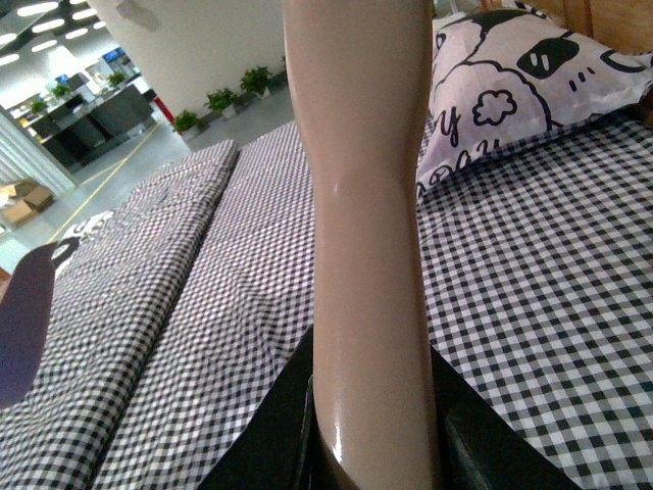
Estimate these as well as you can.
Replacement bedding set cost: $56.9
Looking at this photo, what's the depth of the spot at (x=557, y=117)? about 66.9 cm
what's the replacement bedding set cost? $56.9
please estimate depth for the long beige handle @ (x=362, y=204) about 8.6 cm
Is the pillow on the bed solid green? No, the pillow is white or pale with black cartoon line art and lettering.
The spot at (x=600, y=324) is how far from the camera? about 46.0 cm
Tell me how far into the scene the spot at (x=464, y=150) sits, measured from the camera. about 70.9 cm
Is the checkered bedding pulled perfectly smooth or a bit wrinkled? It's spread out over the bed but a bit wrinkled.
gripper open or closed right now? It looks closed on the long beige object.
